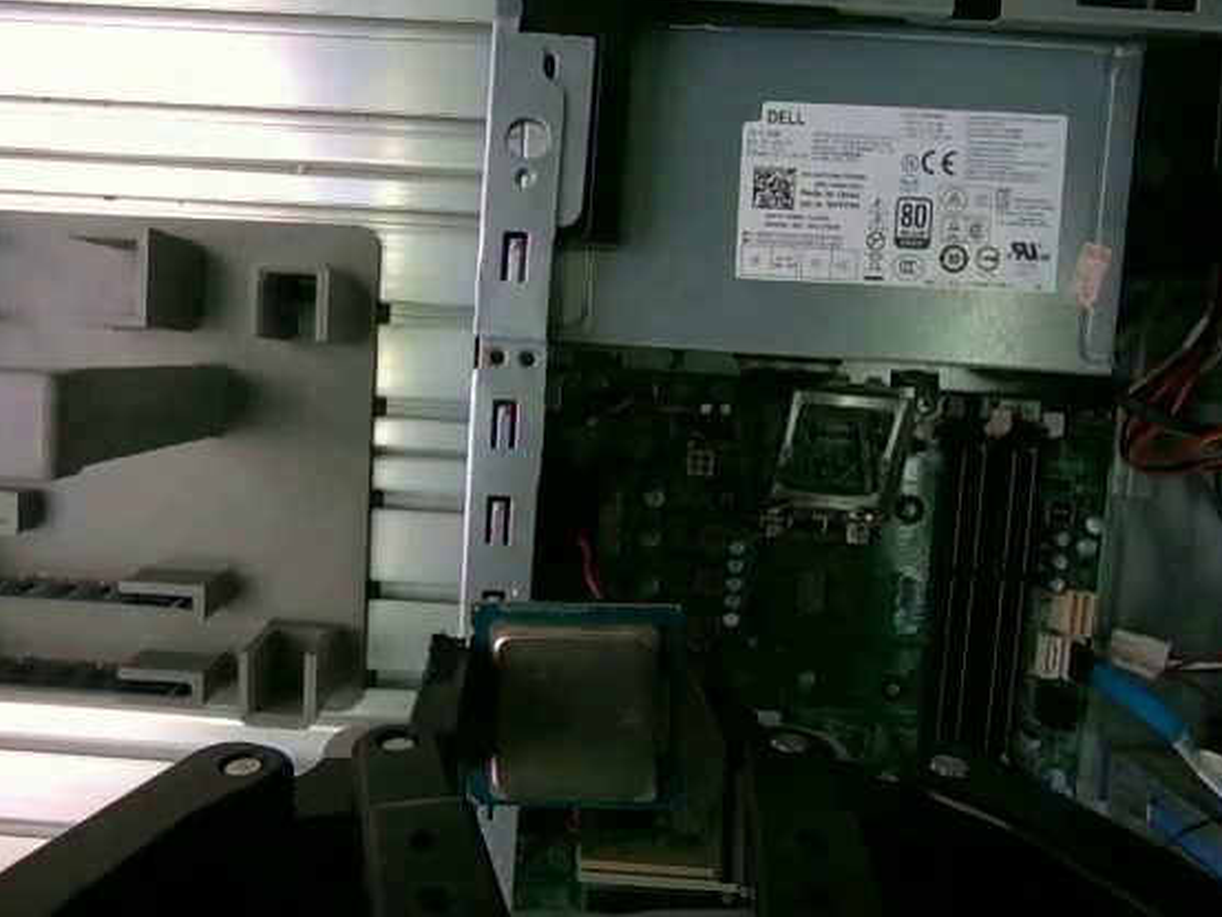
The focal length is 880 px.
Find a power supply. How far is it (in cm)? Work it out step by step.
Position in the image: (845, 213)
Edges: (624, 179), (1122, 208)
Span in pixels = √((1122 - 624)² + (208 - 179)²) = 499 px
True span ≈ 12.0 cm
Depth = focal length · true span / span in pixels = 880 · 12.0 / 499 = 21.2 cm
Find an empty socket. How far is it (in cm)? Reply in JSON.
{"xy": [845, 456], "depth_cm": 35.4}
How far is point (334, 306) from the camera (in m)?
0.336
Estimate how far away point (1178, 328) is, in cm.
34.7
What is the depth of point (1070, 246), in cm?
20.9
